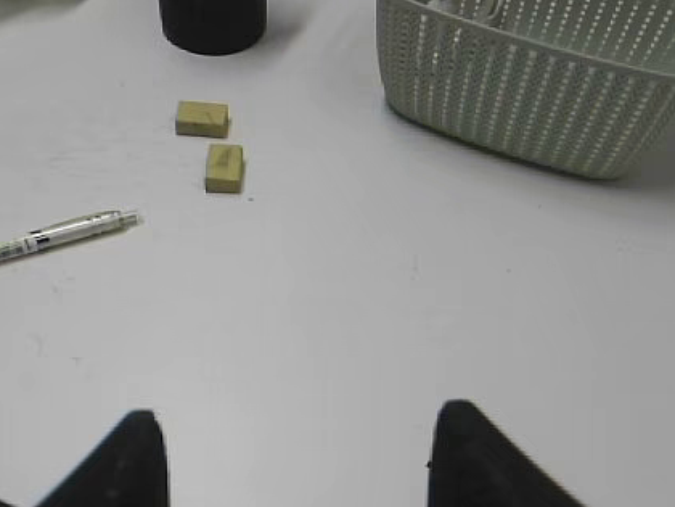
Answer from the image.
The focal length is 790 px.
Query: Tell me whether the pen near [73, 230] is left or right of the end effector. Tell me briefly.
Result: The pen near [73, 230] is positioned to the gripper's left.
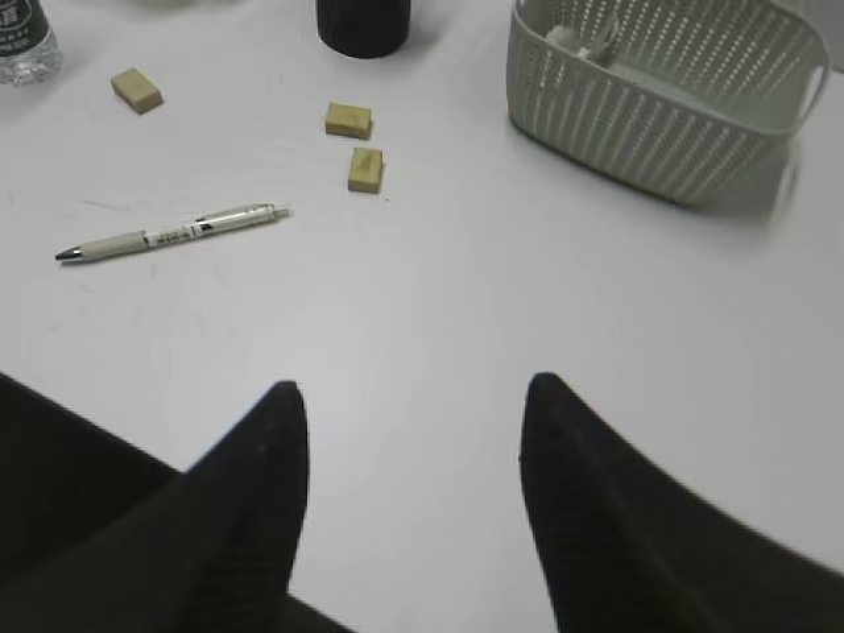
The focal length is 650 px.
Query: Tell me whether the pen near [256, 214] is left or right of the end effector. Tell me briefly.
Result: The pen near [256, 214] is positioned to the gripper's left.
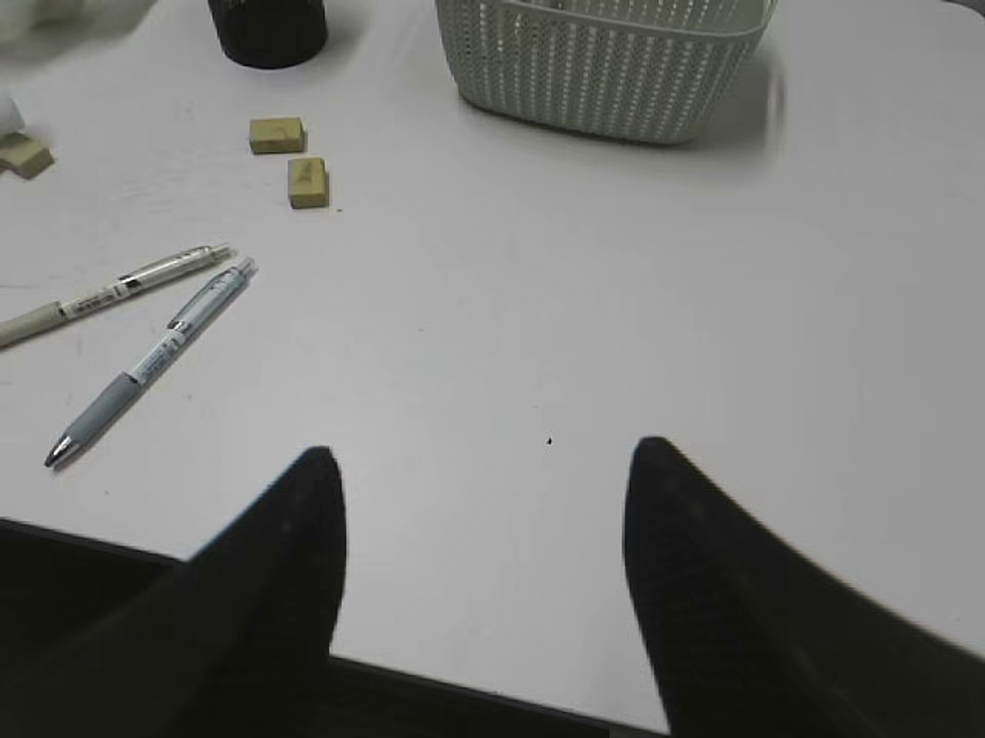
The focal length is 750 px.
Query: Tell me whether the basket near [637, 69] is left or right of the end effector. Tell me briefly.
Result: The basket near [637, 69] is positioned to the gripper's right.
